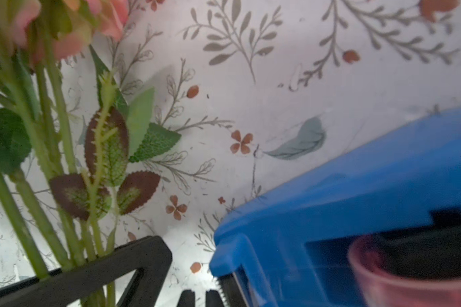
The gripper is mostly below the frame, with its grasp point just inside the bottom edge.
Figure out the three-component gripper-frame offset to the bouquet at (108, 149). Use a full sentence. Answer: In gripper coordinates, the offset from the fingertips to the bouquet at (108, 149) is 0.044 meters left, 0.051 meters up and 0.037 meters forward.
